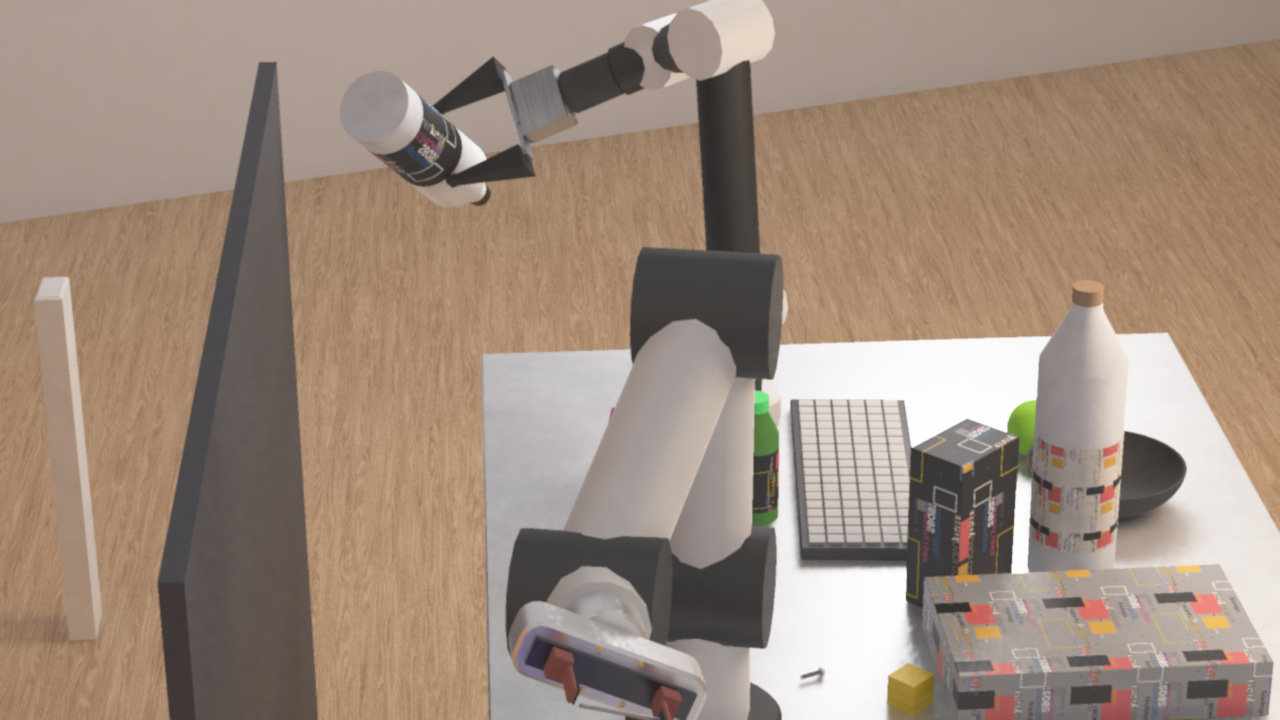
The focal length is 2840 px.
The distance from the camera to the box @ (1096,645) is 2.63 meters.
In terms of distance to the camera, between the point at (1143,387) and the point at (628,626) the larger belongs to the point at (1143,387).
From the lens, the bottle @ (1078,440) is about 2.78 meters away.
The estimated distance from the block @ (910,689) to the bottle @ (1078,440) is 0.33 meters.
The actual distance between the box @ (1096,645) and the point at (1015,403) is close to 0.64 meters.
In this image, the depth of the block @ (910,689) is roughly 2.62 meters.
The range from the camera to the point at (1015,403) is 3.24 meters.
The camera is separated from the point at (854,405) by 3.20 meters.
